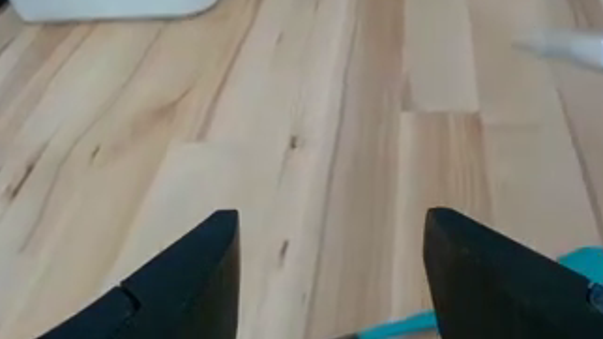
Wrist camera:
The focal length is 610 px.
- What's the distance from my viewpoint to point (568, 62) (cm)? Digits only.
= 36.8
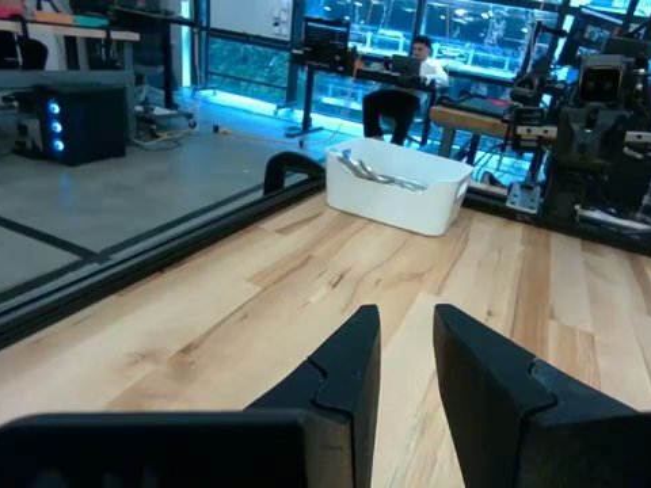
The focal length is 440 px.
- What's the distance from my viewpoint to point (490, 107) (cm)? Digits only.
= 215.2
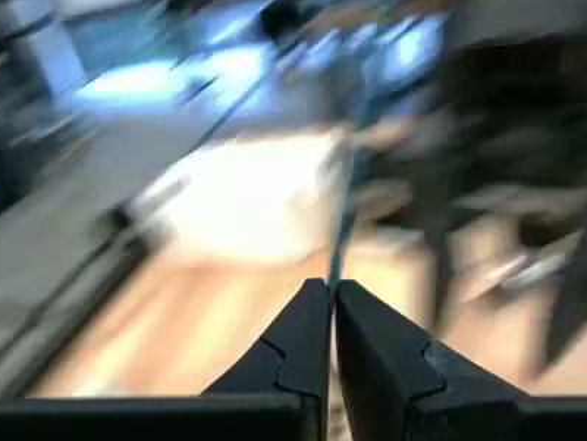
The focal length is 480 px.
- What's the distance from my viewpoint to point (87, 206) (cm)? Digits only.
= 286.2
